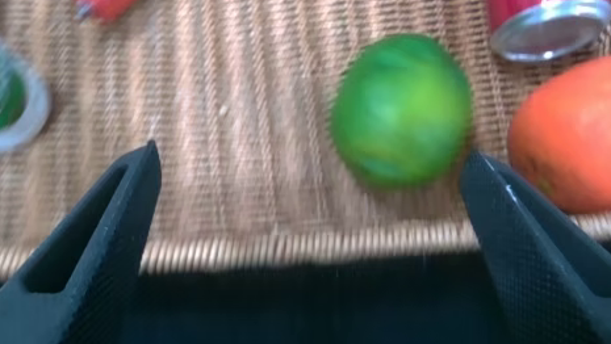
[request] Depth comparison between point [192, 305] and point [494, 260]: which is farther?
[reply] point [192, 305]
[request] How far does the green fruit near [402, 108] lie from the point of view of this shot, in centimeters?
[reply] 19.6
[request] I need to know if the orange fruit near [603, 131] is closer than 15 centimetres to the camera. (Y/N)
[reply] N
